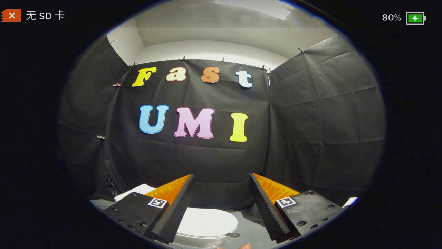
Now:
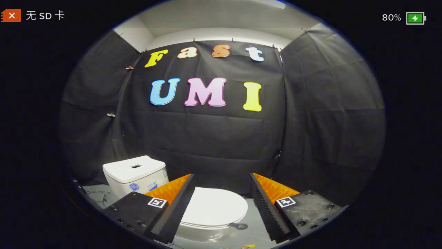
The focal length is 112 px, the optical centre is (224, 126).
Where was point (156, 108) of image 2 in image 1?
[146, 136]
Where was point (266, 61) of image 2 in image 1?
[254, 86]
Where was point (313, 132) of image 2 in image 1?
[294, 162]
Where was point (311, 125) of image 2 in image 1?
[292, 155]
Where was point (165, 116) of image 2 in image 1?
[155, 145]
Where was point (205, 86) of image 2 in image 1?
[194, 117]
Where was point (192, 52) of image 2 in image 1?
[181, 73]
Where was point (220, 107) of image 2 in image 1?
[208, 139]
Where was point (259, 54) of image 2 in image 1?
[248, 78]
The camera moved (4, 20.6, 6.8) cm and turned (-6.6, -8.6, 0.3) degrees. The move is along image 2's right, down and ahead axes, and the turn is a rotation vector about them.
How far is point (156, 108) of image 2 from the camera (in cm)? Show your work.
Same point in image 1: (146, 136)
Lens distortion: too large to triangulate
Depth: about 97.0 cm
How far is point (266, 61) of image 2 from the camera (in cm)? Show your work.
Same point in image 1: (254, 86)
Lens distortion: too large to triangulate
Depth: about 99.5 cm
